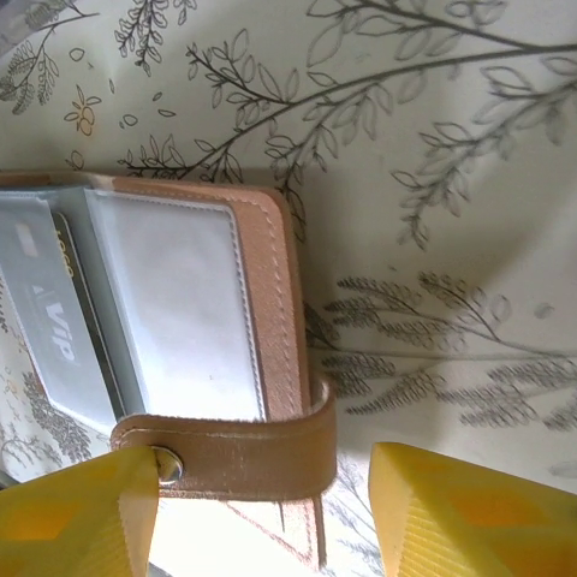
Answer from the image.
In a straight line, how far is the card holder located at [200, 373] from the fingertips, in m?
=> Around 0.042 m.
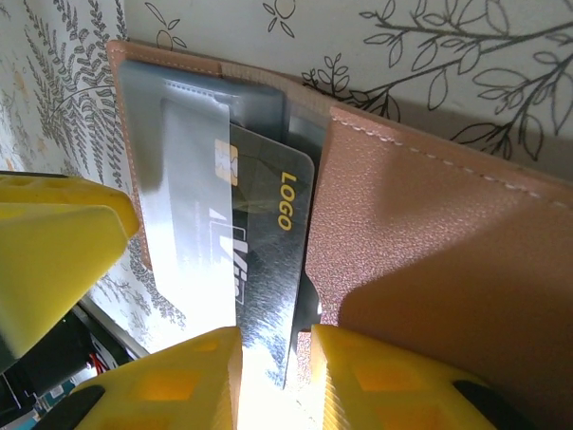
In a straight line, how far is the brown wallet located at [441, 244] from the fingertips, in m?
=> Around 0.049 m.
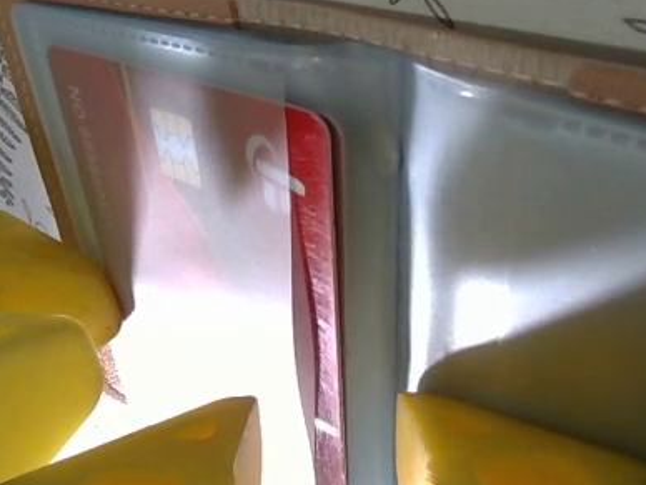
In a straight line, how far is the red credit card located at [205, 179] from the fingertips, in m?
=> Around 0.040 m.
